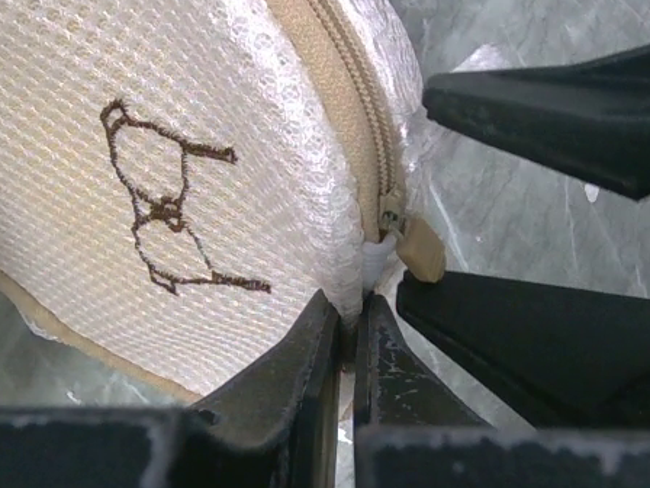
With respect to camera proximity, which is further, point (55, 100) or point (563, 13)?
point (563, 13)

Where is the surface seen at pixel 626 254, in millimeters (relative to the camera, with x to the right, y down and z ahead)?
(159, 6, 316)

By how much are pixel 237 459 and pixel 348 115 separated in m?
0.08

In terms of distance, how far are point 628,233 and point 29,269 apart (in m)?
0.28

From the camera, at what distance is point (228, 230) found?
14.8 cm

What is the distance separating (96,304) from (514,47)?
226mm

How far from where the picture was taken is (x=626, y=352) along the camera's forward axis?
0.12 m

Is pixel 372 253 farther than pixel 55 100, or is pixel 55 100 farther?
pixel 55 100

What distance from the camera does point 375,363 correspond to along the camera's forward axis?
0.10 meters

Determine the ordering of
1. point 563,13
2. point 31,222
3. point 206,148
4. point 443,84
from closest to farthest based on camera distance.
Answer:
point 443,84 < point 206,148 < point 31,222 < point 563,13

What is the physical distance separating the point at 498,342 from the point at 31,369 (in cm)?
20.2

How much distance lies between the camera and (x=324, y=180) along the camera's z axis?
4.67 inches

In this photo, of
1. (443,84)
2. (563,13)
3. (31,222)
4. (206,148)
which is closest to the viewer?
(443,84)

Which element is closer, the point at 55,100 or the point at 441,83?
the point at 441,83

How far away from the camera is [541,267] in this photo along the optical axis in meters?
0.31

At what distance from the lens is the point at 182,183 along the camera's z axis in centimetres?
14.9

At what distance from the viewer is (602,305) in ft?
0.44

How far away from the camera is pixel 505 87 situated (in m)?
0.11

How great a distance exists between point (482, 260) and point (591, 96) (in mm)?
203

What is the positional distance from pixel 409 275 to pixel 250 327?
47mm

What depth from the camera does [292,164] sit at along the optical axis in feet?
0.40

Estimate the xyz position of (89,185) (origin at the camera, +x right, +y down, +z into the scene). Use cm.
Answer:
(-5.9, -1.5, 16.4)

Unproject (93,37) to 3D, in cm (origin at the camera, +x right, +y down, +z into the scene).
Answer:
(-4.9, -4.4, 13.8)
